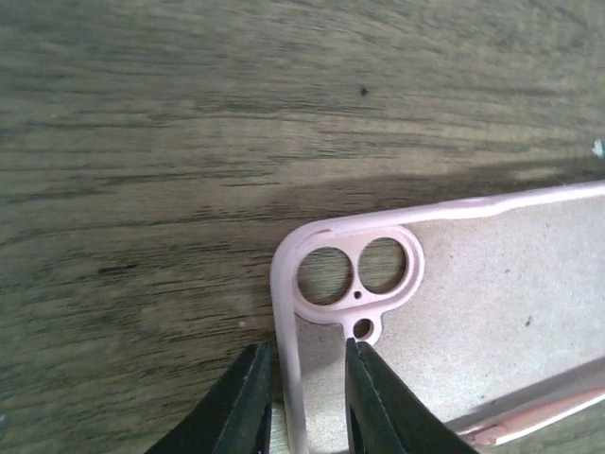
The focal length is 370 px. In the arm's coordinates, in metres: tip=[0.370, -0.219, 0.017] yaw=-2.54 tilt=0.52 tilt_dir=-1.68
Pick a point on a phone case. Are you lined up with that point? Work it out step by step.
Phone case: pixel (490, 323)
Going straight down, the gripper lands at: (301, 357)
Error right in the picture ≈ 0.065 m
Error up in the picture ≈ 0.003 m
Picture right, in the arm's axes = (cos(yaw), sin(yaw)) = (cos(-2.54), sin(-2.54)) = (-0.824, -0.566)
Picture up, in the arm's axes = (-sin(yaw), cos(yaw)) = (0.566, -0.824)
Move = error right × picture right + error up × picture up = 0.065 × (-0.824, -0.566) + 0.003 × (0.566, -0.824) = (-0.052, -0.039) m
New position = tip + move = (0.370, -0.219) + (-0.052, -0.039) = (0.318, -0.258) m
Length of the move = √((-0.052)² + (-0.039)²) = 0.065 m
Lined up (within 0.02 m)? 0.065 ≥ 0.02, so no
